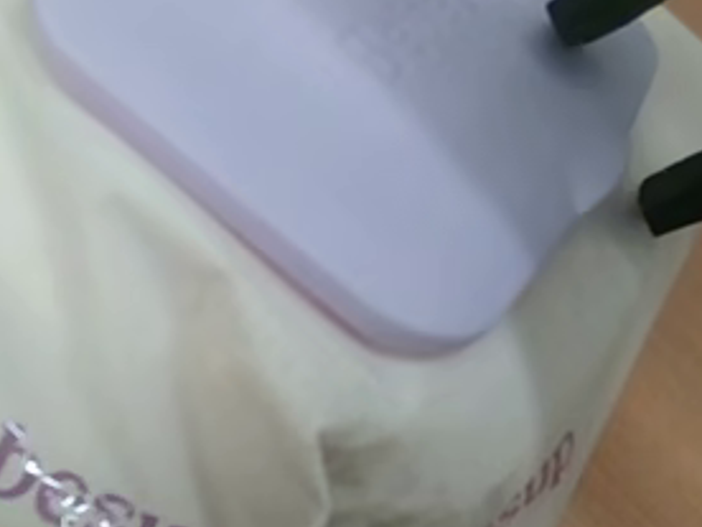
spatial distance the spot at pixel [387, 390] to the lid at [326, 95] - 4 cm
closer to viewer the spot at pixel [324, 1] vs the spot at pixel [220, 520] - the spot at pixel [220, 520]
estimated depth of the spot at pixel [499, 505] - 14 cm
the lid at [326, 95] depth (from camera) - 14 cm
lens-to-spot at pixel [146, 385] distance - 12 cm
